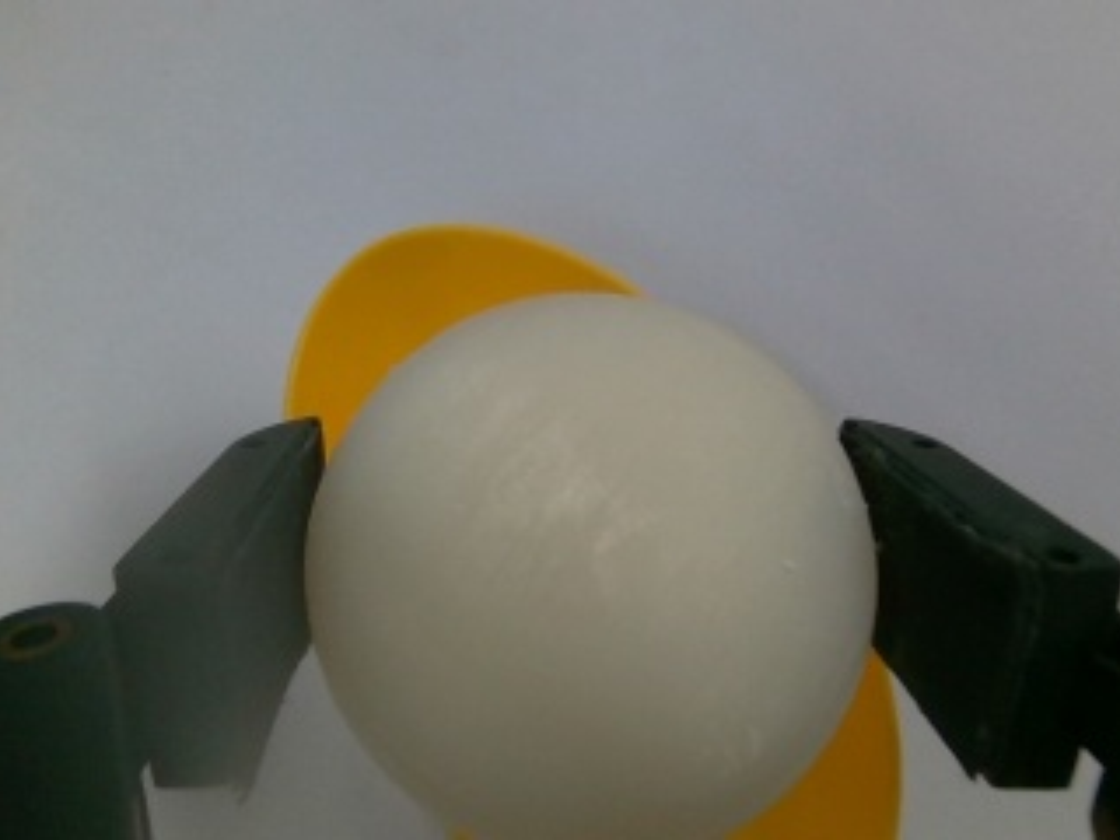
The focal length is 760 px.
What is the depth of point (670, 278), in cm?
18.9
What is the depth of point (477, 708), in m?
0.072
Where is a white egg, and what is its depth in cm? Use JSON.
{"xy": [593, 558], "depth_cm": 7.1}
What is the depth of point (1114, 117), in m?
0.189
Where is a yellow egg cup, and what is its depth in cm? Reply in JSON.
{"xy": [439, 271], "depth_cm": 14.0}
